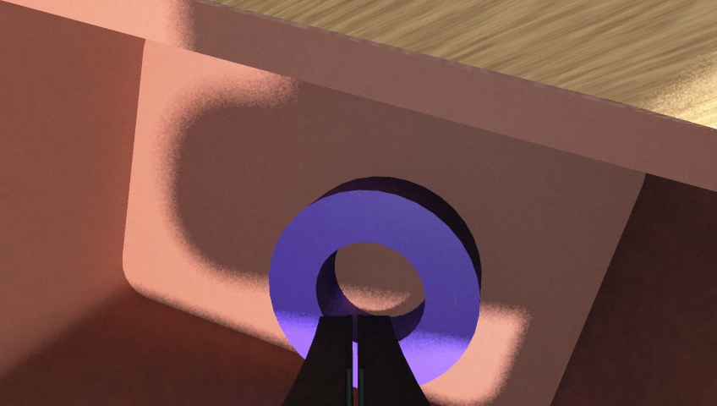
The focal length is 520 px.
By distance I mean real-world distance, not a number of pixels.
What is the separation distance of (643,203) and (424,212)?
0.06m

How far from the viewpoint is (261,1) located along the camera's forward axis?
6.19 inches

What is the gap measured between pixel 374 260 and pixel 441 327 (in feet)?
0.10

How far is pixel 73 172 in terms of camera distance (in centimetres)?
15.3

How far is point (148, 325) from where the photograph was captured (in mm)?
177

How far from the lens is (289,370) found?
6.74 inches

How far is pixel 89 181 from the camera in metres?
0.16

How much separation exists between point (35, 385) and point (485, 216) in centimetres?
13.4

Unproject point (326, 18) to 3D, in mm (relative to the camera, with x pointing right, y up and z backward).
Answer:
(-9, 55, -154)

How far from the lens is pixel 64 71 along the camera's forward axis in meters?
0.14

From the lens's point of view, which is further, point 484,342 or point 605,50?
point 484,342

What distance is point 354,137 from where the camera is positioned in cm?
15.7

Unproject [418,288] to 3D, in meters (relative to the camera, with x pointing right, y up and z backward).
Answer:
(0.019, -0.027, -0.164)

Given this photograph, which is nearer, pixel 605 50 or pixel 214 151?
pixel 605 50

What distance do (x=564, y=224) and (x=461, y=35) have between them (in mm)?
61

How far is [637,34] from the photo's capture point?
0.14 metres

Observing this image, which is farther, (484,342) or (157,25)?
(484,342)
